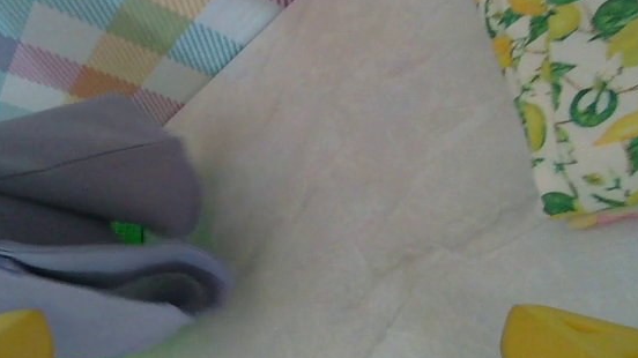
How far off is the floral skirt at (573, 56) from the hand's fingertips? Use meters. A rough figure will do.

0.21 meters in a straight line.

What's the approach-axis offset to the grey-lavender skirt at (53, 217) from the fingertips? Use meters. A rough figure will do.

0.25 meters along the approach axis.

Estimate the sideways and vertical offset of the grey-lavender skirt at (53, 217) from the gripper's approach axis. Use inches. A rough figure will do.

Move the gripper 7 inches to the left and 5 inches down.

